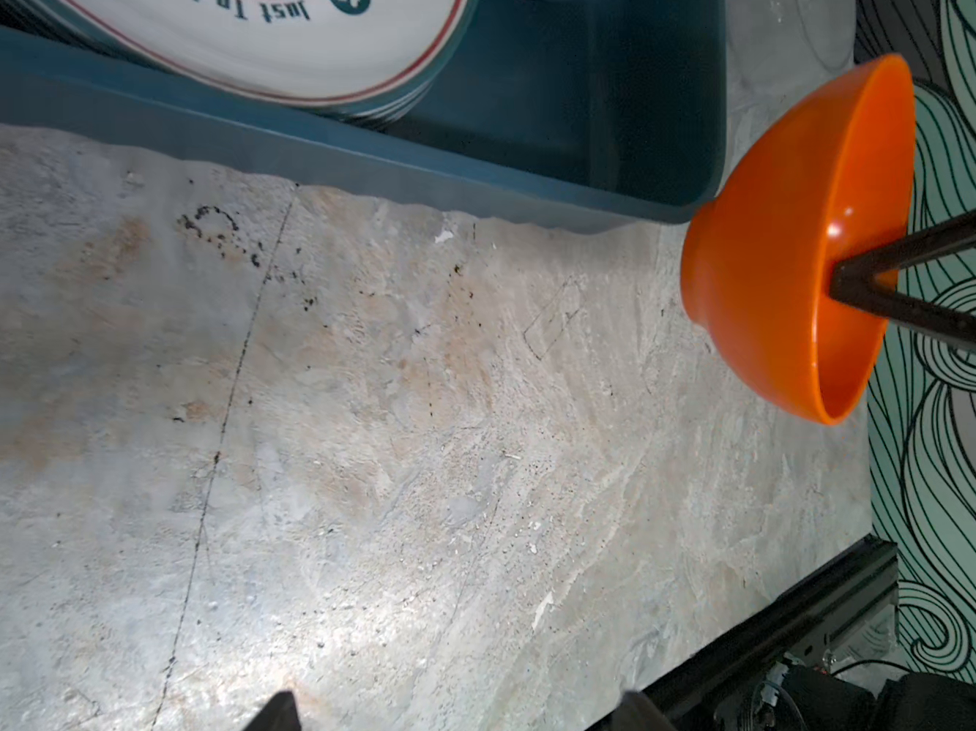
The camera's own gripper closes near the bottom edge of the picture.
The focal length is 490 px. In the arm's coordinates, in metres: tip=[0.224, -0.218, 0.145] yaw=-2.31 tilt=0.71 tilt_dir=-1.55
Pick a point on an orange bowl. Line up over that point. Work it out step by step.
Orange bowl: at (775, 231)
Where the gripper would land: (279, 561)
Gap right in the image ≈ 0.120 m
Gap up in the image ≈ 0.110 m
Image right, in the arm's axes = (cos(yaw), sin(yaw)) = (cos(-2.31), sin(-2.31)) = (-0.674, -0.739)
Image up, in the arm's axes = (-sin(yaw), cos(yaw)) = (0.739, -0.674)
Move = gap right * image right + gap up * image up = 0.120 * (-0.674, -0.739) + 0.110 * (0.739, -0.674) = (0.000, -0.163) m
New position = tip + move = (0.224, -0.218) + (0.000, -0.163) = (0.224, -0.381) m
Distance to move = sqrt(0.000^2 + (-0.163)^2) = 0.163 m
Already lined up (within 0.02 m)? 0.163 >= 0.02, so no
